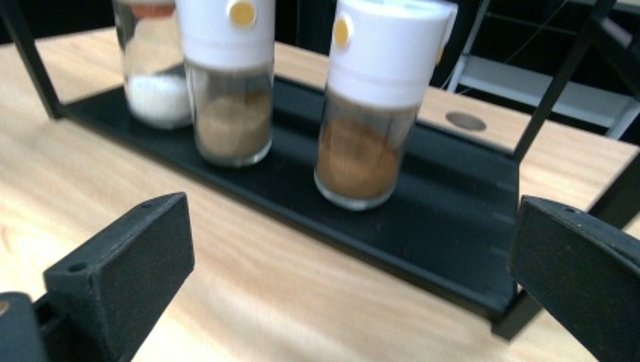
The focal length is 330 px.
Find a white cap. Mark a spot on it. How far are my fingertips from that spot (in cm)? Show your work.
Where the fingertips would meet: pixel (345, 200), depth ≈ 11.2 cm
White cap: pixel (391, 33), depth ≈ 15.7 cm
Ahead = object depth − fingertip depth = 15.7 − 11.2 = 4.5 cm
Right of the fingertips ≈ 2.6 cm
Down from the fingertips ≈ -7.7 cm
Straight-line distance = √(ahead² + right² + down²) = √(4.5² + 2.6² + (-7.7)²) = 9.3 cm
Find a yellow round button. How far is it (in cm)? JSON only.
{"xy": [239, 20], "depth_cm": 18.4}
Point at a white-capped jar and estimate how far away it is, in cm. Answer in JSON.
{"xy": [156, 92], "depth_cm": 26.4}
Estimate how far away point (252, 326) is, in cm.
16.9
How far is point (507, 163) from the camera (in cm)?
31.0
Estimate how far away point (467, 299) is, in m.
0.18
